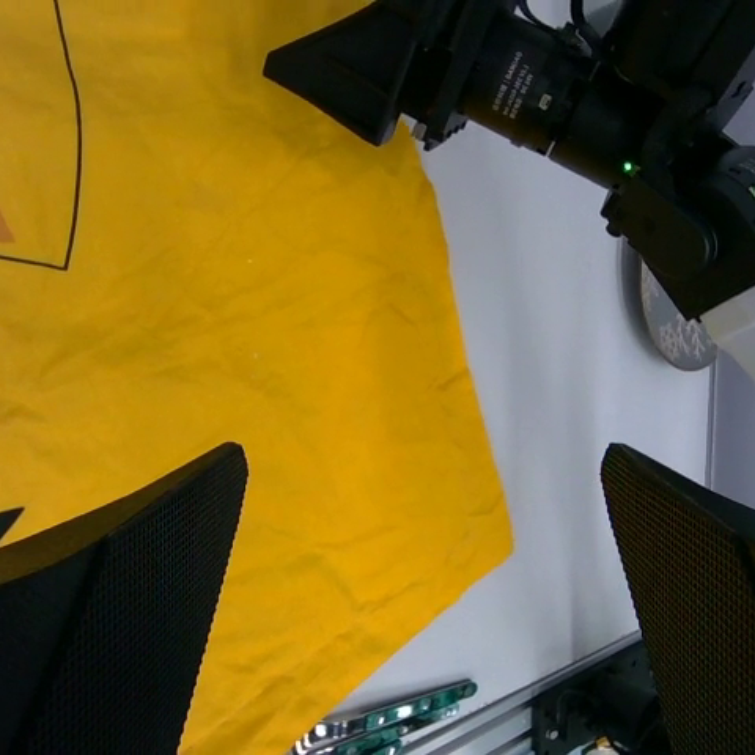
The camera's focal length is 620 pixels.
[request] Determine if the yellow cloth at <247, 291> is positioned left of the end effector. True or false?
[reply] true
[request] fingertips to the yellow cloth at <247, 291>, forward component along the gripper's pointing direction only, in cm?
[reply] Approximately 20.1 centimeters.
